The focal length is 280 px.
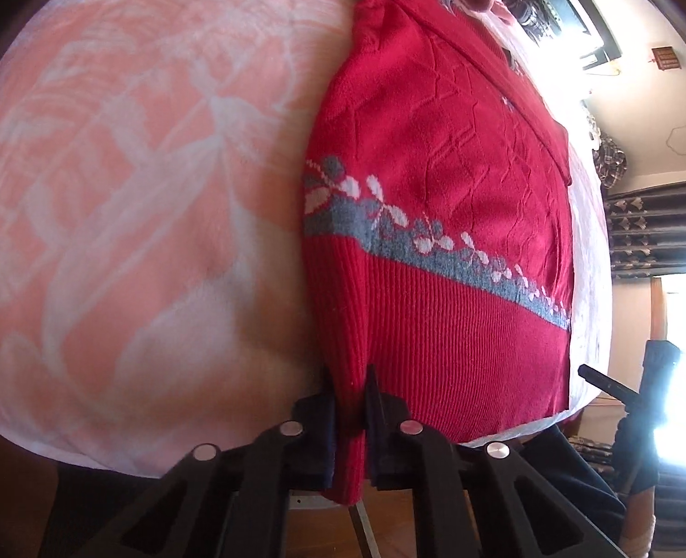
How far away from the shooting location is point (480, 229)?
17.5 centimetres

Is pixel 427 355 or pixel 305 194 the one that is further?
pixel 427 355

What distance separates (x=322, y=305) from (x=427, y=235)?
76 mm

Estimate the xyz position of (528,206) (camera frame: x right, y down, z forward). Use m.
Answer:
(0.180, -0.075, 0.226)

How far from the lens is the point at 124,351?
0.072m

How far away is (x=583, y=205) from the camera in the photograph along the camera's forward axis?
1.444ft

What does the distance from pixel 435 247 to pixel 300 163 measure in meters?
0.084

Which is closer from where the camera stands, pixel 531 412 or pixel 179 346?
pixel 179 346

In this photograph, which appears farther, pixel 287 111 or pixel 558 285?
pixel 558 285

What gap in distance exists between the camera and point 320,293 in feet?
0.338

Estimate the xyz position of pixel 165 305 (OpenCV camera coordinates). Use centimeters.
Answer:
(-6.0, 0.8, 8.2)

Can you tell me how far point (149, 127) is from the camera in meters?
0.081

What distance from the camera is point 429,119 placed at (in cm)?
15.6

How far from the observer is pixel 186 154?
0.089 metres

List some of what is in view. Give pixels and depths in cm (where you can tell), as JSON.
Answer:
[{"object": "bright window", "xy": [685, 379]}, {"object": "red knit sweater", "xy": [441, 194], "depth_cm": 15.5}, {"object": "pink-and-white blanket", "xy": [142, 194], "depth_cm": 8.0}]

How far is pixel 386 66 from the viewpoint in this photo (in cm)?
14.1

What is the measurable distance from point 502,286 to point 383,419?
157mm

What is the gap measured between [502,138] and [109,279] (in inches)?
11.81
